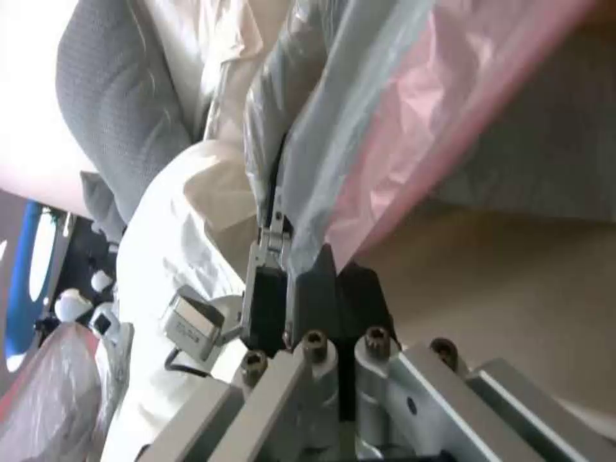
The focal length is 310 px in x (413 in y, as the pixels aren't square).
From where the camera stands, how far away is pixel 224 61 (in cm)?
58.8

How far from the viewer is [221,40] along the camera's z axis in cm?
59.8

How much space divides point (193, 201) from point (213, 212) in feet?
0.103

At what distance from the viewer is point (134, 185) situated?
2.083 ft

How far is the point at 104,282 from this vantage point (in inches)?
107.37

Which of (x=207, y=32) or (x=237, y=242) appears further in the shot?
(x=207, y=32)

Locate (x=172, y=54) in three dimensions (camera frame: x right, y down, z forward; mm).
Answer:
(-282, -276, 639)

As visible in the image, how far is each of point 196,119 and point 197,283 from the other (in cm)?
38.2

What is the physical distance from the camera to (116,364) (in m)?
0.582

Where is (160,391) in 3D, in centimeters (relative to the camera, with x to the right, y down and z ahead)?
(-21.6, 17.4, 44.9)

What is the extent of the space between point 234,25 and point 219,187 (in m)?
0.305

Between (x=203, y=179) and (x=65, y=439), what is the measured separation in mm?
532

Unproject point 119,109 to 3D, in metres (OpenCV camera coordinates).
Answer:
(-0.361, -0.176, 0.589)

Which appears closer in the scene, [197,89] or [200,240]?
[200,240]

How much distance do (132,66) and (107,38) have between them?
5.5 cm

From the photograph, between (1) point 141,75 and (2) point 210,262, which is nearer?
(2) point 210,262

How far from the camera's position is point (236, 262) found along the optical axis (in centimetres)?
38.5

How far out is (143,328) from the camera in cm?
46.9

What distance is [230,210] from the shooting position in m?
0.413

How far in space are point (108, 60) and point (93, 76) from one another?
41mm

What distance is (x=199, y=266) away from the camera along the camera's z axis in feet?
1.318
